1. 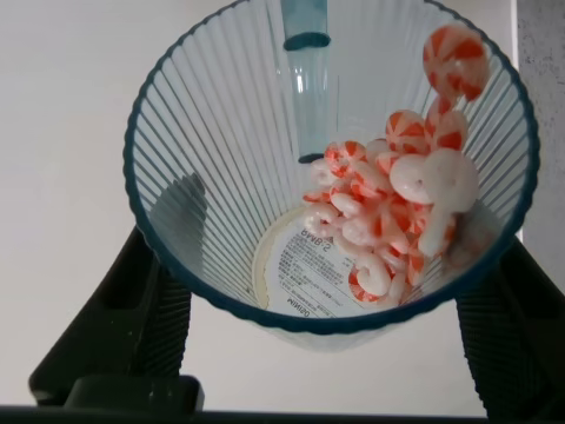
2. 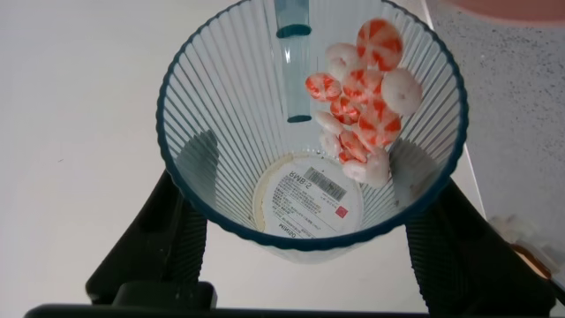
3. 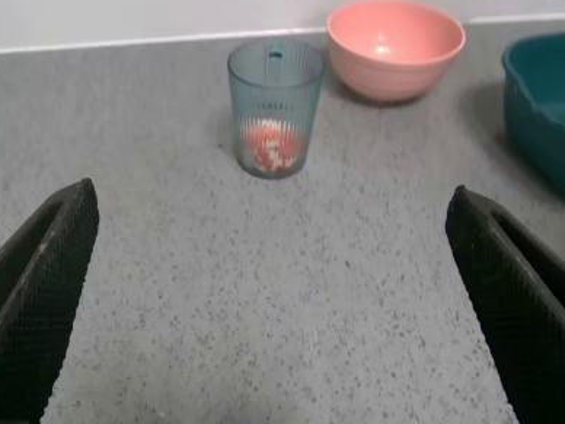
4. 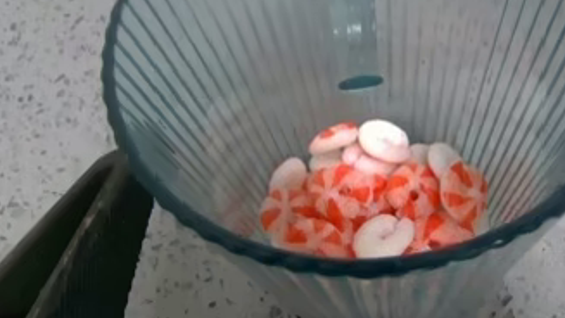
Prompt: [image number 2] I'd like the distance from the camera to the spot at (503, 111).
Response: 0.333 m

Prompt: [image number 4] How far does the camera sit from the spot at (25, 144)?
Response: 0.228 m

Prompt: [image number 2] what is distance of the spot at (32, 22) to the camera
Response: 0.287 m

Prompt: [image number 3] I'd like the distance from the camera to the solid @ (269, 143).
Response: 0.436 m

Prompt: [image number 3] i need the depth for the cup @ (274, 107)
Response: 0.406 m

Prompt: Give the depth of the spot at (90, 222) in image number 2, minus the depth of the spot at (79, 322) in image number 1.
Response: 0.320 m

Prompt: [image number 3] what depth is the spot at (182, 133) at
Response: 0.512 m

